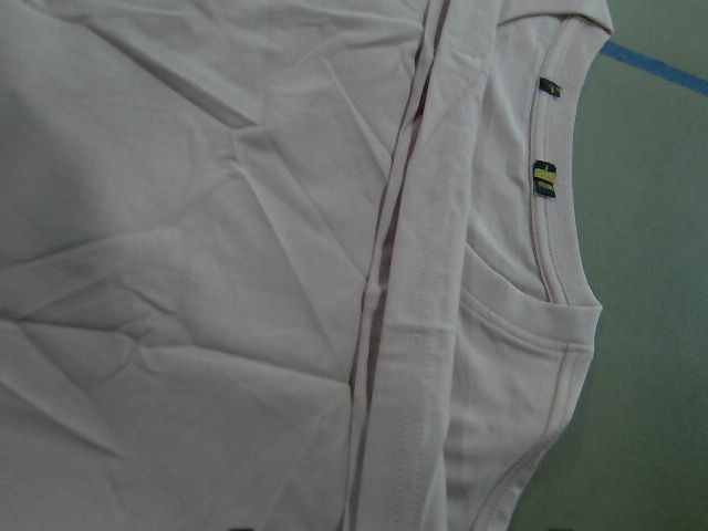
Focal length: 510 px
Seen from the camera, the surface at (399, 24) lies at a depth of 9.4 in.
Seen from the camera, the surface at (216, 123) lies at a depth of 7.9 in.
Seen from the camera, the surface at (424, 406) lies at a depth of 7.9 in.
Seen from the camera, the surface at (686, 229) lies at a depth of 10.5 in.
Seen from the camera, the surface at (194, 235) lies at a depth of 7.4 in.
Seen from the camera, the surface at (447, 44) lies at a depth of 9.6 in.
